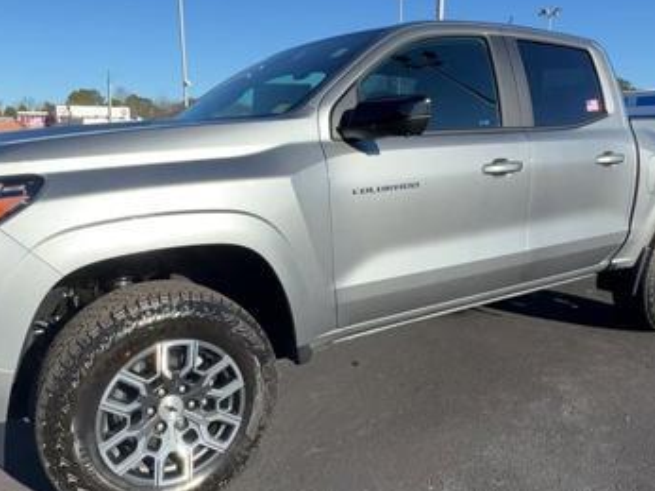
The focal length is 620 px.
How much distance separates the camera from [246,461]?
2.49 metres

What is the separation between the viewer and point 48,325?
2.24m

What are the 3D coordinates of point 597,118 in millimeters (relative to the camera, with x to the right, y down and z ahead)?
(1615, -762, 3861)

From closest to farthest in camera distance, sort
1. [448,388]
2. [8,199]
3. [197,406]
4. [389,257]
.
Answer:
1. [8,199]
2. [197,406]
3. [389,257]
4. [448,388]

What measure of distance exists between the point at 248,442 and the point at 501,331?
8.27 ft

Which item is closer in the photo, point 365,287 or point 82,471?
point 82,471

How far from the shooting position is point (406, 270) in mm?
2898

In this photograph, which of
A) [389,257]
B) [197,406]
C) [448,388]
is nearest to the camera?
[197,406]

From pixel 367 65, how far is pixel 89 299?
1566mm

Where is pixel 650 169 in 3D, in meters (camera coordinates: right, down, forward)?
(2.01, -0.47, 4.01)

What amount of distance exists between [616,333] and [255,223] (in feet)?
10.4

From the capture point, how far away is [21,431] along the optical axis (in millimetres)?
2917

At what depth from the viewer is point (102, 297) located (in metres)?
2.21

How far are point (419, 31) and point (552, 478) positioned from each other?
213 centimetres

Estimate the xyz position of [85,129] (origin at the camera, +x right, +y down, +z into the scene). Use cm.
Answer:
(-97, -46, 244)

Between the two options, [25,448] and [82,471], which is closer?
[82,471]

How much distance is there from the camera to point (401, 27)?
3.06 metres

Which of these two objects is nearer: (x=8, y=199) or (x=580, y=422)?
(x=8, y=199)

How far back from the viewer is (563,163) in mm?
3482

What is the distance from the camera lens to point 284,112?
8.68 feet

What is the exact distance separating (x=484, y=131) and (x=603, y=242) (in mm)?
1215

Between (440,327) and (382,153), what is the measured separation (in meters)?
2.15

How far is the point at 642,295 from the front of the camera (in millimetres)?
4209
